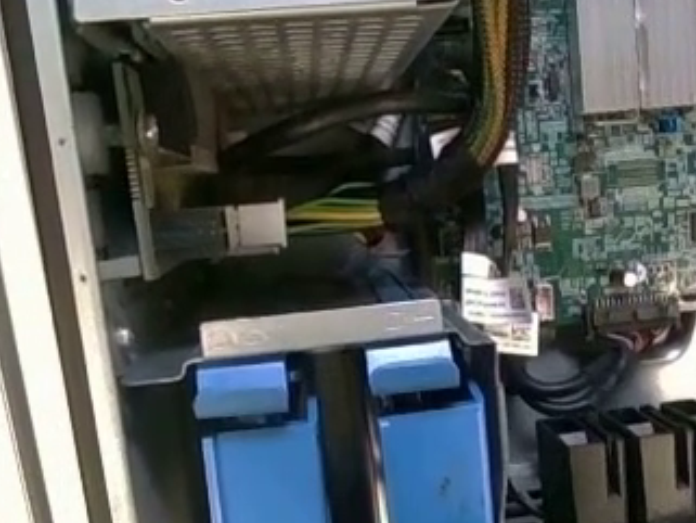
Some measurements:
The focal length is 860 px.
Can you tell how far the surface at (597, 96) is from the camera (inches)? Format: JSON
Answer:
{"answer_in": 11.3}
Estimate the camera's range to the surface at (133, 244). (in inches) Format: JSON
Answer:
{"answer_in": 6.8}
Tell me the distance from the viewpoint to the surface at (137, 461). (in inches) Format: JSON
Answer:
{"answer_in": 5.9}
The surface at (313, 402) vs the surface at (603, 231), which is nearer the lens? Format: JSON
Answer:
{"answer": "surface at (313, 402)"}
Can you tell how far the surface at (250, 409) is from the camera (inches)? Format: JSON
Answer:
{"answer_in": 6.1}
